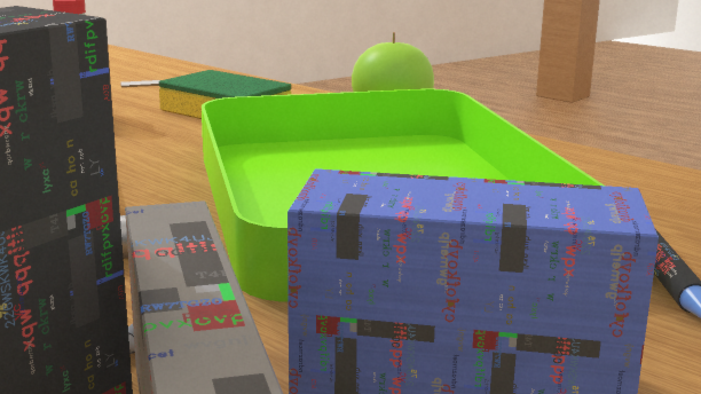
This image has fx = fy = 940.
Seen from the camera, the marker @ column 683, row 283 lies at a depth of 525mm.
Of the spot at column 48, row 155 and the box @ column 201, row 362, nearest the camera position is the box @ column 201, row 362.
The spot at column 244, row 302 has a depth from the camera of 332mm.
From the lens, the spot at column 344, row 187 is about 430mm away.
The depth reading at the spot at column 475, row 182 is 439mm.
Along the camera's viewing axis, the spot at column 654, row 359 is 476mm out.
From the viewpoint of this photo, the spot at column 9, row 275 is 351mm away.
